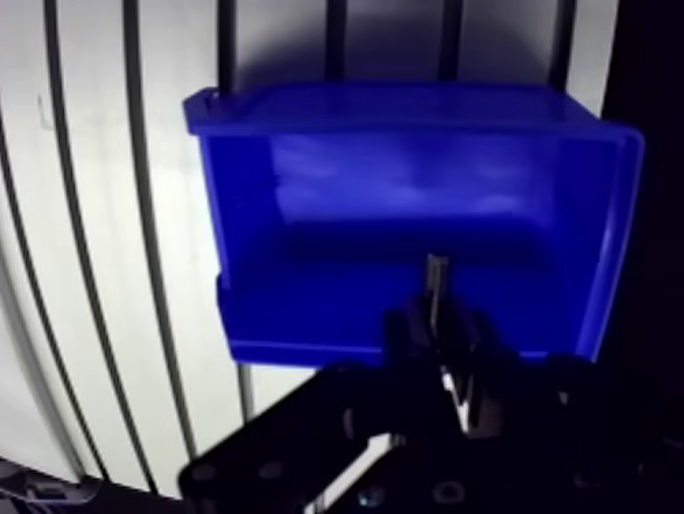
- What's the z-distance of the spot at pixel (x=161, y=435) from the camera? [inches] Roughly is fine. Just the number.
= 14
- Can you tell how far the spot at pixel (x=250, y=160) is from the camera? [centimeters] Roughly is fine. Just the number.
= 23
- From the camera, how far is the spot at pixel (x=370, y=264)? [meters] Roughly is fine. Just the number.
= 0.25
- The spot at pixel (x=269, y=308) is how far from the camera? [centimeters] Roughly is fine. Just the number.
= 23
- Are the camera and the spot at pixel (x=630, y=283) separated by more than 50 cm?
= Yes
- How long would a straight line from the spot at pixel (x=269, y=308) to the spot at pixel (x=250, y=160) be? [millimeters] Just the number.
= 67
